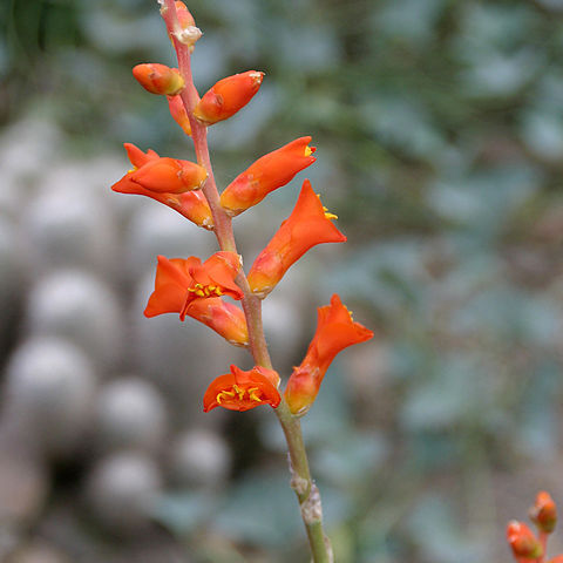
The z-distance from the camera to the curved flower tube near <323, 353> is 20 centimeters.
Judging by eye, the spot at pixel <147, 180> is 17 centimeters from the camera.
From the viewpoint of this photo, the unopened flower bud near <228, 96> is 18 centimeters away.
